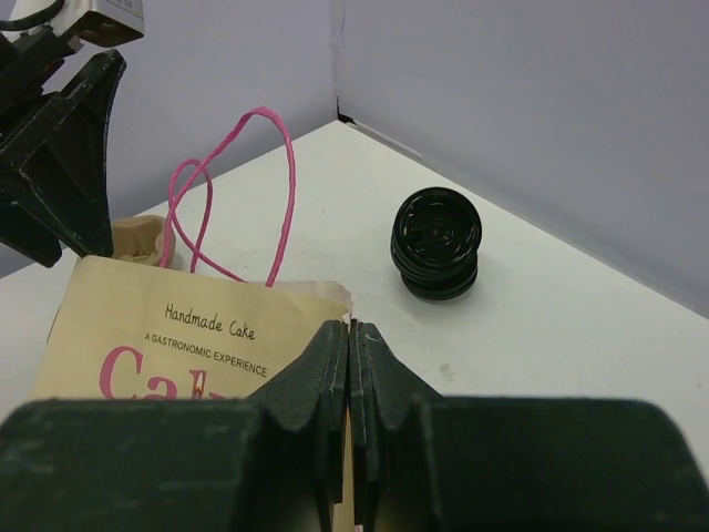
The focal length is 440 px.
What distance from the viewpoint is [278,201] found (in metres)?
0.654

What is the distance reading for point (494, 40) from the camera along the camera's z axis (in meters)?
0.531

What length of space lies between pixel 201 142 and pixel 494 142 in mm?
452

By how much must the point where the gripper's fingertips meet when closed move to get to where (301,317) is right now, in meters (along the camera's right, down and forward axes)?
(-0.018, 0.003, 0.030)

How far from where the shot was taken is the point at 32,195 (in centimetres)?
21.6

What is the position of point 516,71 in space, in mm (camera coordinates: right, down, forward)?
(201, -236, 529)

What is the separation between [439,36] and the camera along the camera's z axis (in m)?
0.588

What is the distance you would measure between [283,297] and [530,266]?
430mm

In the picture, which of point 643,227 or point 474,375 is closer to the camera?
point 474,375

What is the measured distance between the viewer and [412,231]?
45.5 centimetres

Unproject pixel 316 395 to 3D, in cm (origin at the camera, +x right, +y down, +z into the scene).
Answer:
(-0.7, 2.5, 8.4)

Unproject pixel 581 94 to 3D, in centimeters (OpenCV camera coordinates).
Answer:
(25.6, -19.0, 48.4)

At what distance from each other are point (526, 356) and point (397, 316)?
141 mm

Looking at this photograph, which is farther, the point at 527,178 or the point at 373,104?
the point at 373,104

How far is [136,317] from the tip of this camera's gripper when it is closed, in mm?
130

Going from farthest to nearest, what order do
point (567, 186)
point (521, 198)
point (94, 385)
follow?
point (521, 198)
point (567, 186)
point (94, 385)

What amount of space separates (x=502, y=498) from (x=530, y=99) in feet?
1.931

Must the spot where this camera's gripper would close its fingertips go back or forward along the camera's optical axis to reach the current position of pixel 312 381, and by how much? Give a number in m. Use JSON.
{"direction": "back", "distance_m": 0.057}

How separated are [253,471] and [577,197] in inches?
23.91

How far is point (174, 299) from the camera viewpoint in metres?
0.213

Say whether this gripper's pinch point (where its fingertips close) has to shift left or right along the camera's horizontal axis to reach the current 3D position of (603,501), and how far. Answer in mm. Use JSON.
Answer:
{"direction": "right", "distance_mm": 20}

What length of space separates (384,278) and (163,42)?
43.7cm

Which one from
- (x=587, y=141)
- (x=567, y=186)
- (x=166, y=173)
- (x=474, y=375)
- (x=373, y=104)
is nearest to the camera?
(x=474, y=375)

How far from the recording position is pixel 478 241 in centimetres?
44.1

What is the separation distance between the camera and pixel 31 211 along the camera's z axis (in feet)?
0.734

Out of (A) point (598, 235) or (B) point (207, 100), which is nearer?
(A) point (598, 235)

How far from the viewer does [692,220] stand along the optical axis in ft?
1.513
